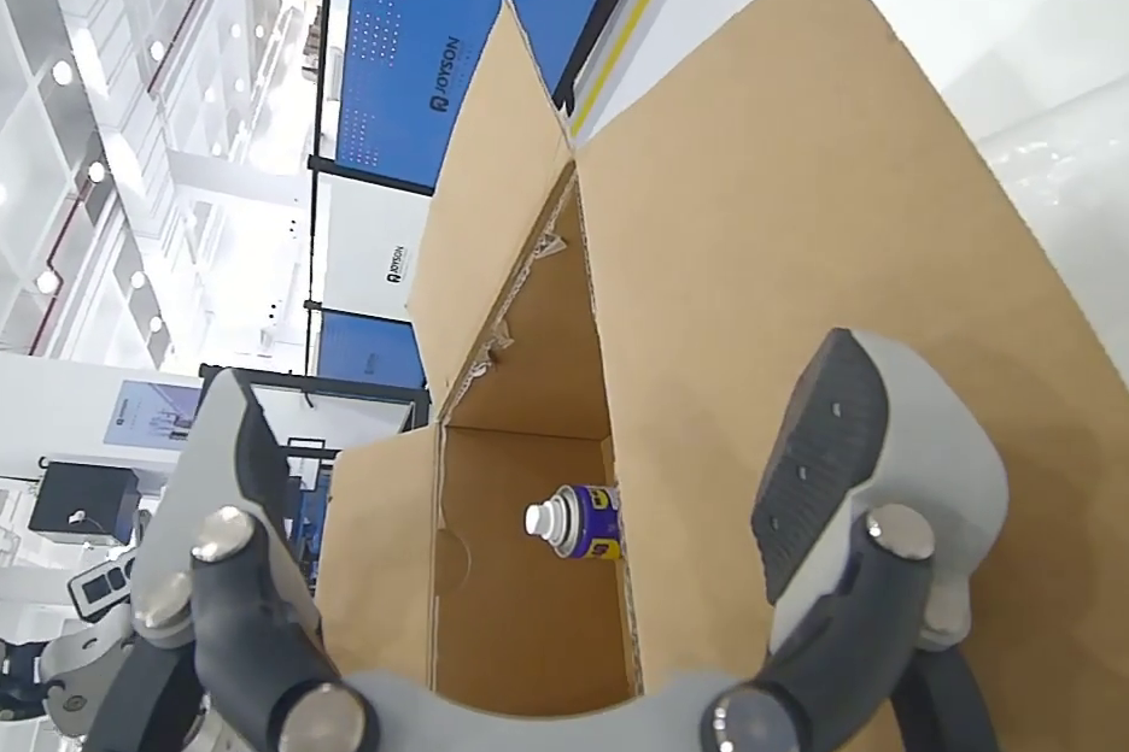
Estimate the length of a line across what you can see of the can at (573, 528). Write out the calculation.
Actual size ~ 4.1 cm
Endpoints: (573, 486), (573, 559)
Size in pixels = 559 - 486 = 73 px
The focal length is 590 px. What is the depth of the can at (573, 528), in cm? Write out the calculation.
Depth = focal length * actual size / size in pixels = 590 * 4.1 / 73 = 33.1 cm
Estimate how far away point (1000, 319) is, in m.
0.110
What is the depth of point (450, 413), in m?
0.467
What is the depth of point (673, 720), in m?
0.061
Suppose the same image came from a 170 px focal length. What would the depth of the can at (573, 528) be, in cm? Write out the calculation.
Depth = focal length * actual size / size in pixels = 170 * 4.1 / 73 = 9.5 cm
